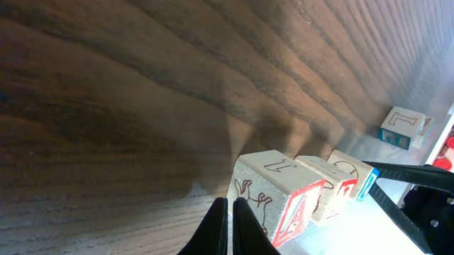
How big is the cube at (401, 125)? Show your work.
Physical size: about 3.9 cm
Endpoints: (395, 145), (407, 110)
Apparent size = sqrt((407 - 395)^2 + (145 - 110)^2) = 37 px
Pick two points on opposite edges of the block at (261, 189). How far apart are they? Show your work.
Physical size: about 4.3 cm
Endpoints: (233, 173), (309, 218)
Apparent size = sqrt((309 - 233)^2 + (218 - 173)^2) = 88 px
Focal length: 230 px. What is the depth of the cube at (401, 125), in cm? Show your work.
Distance from the camera = focal length * physical size / apparent size = 230 * 3.9 / 37 = 24.2 cm
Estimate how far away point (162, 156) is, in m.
0.079
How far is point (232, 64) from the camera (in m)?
0.083
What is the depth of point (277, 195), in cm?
8.8
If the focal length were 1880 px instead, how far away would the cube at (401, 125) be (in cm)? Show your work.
Distance from the camera = focal length * physical size / apparent size = 1880 * 3.9 / 37 = 198.2 cm
